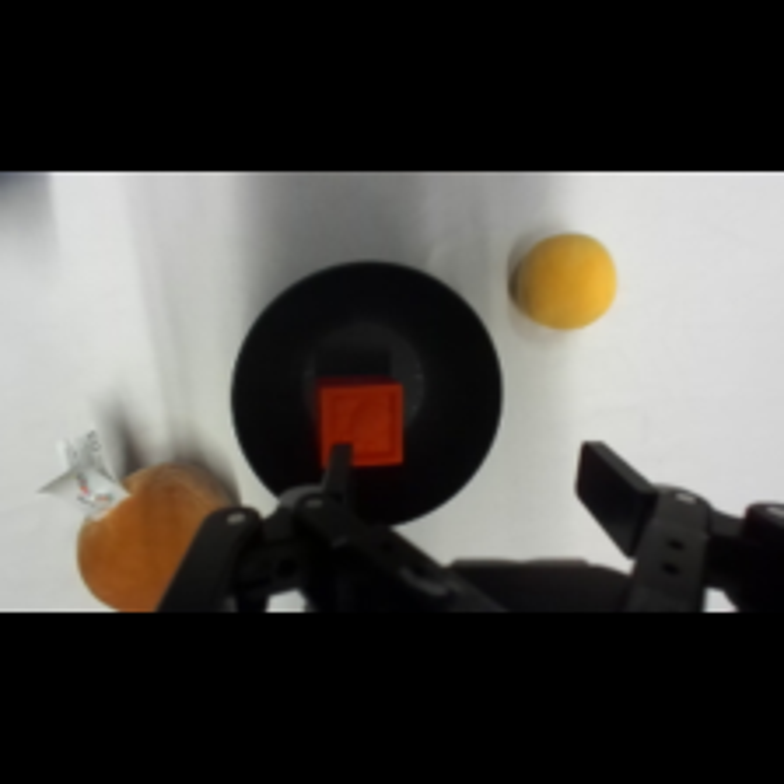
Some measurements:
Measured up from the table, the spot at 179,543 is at 5 cm.
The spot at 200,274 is 0 cm above the table.
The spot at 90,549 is 5 cm above the table.
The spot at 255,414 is 3 cm above the table.
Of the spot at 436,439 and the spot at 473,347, the spot at 436,439 is lower.
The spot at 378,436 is 5 cm above the table.
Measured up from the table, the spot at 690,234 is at 0 cm.
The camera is 32 cm above the table.
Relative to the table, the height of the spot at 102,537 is 5 cm.
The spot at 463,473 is 5 cm above the table.
